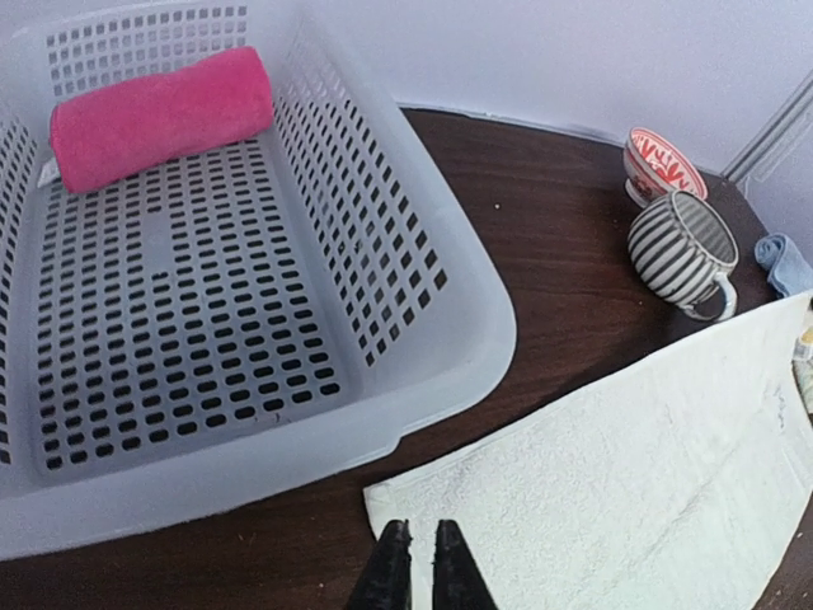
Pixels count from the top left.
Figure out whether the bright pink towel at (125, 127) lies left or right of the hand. Left, that's it.
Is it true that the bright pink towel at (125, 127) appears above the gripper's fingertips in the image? Yes.
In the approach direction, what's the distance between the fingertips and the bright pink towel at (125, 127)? Looks like 7.0in.
